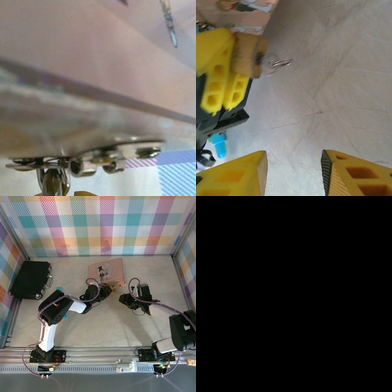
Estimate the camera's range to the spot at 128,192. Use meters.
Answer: Approx. 0.611 metres.
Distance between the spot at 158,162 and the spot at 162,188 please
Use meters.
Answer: Approx. 0.061 metres.
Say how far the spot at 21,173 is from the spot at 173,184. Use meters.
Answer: Approx. 0.485 metres.
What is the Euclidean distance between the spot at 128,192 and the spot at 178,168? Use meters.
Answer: Approx. 0.133 metres.
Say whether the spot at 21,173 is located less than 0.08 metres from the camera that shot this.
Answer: No.
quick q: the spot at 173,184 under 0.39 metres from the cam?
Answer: No.
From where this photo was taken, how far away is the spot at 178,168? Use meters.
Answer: Approx. 0.595 metres.
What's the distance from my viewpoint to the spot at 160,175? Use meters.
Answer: Approx. 0.601 metres.
